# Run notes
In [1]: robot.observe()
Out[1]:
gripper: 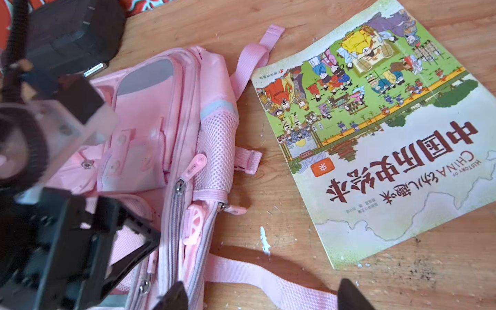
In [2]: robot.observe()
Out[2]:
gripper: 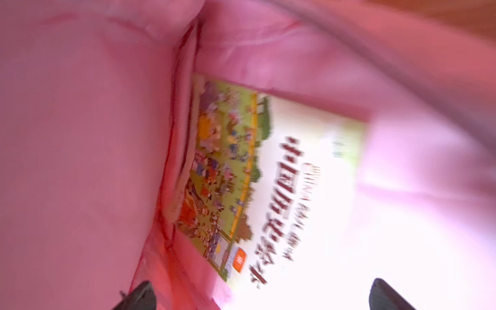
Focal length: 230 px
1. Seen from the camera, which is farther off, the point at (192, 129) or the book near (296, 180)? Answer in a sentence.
The more distant is the point at (192, 129).
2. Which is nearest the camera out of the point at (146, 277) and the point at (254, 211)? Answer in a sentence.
Pretty sure it's the point at (254, 211).
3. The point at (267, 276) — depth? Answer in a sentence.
The camera is 20.3 centimeters from the point at (267, 276).
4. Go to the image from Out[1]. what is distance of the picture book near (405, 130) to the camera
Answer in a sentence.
The picture book near (405, 130) sits about 21.9 centimeters away.
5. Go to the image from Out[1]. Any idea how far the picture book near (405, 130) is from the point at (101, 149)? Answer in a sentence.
It's about 36.5 centimeters.
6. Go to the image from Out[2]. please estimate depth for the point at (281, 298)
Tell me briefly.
Around 19.7 centimeters.
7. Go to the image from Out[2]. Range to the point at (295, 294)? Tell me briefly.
About 19.0 centimeters.
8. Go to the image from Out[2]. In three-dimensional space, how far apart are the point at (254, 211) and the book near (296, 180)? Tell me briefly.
Somewhere around 5.4 centimeters.
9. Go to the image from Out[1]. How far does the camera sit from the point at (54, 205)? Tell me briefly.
Roughly 15.4 centimeters from the viewpoint.
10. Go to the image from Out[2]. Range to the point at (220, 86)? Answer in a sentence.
It's roughly 23.3 centimeters from the lens.
